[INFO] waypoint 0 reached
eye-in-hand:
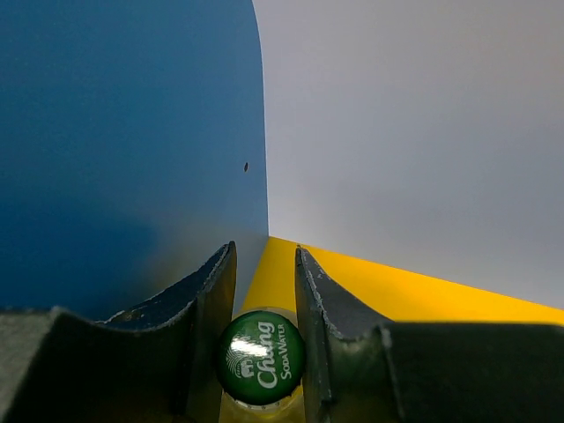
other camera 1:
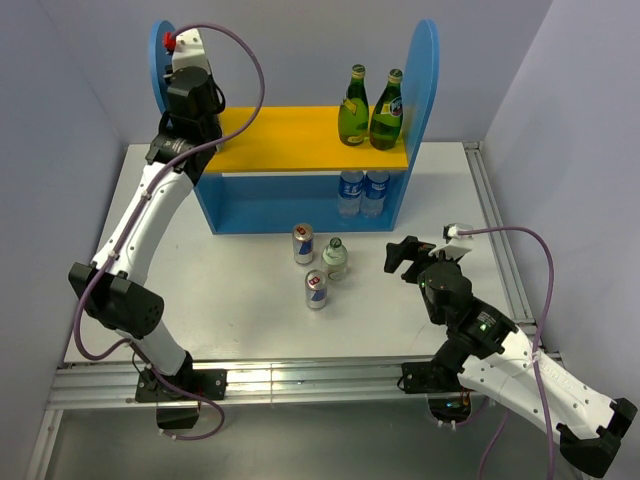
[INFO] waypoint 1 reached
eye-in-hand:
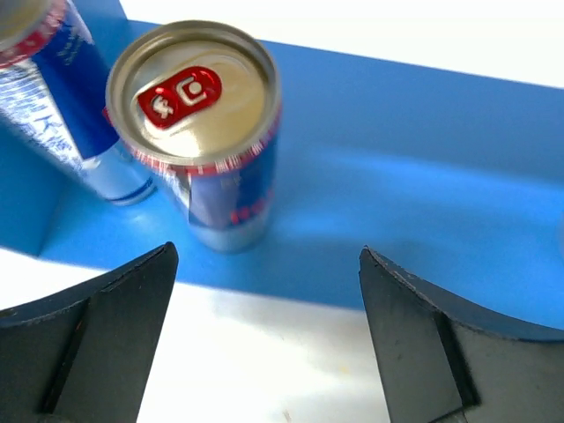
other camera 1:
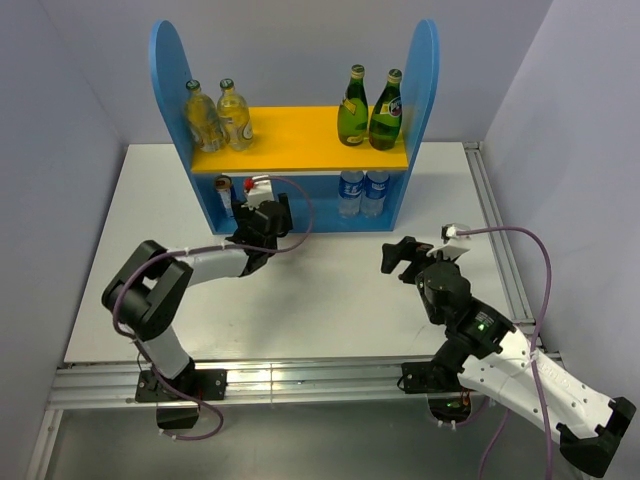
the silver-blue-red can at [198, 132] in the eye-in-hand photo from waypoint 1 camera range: 9.9 centimeters.
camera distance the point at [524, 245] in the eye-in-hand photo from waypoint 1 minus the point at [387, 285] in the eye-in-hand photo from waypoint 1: 12.4 centimeters.
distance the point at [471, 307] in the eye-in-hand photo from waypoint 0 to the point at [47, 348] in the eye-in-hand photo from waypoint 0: 31.8 centimeters.
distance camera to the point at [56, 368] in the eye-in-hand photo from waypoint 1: 7.2 centimeters.
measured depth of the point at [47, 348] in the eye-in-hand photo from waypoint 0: 3.3 centimeters.
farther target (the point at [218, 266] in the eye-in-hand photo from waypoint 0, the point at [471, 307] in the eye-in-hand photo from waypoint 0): The point at [471, 307] in the eye-in-hand photo from waypoint 0.
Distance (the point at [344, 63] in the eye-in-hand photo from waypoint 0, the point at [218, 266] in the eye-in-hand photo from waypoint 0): 21.5 centimeters.
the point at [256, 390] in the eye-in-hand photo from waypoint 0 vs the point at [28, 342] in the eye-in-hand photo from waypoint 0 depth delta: 4.9 centimeters.
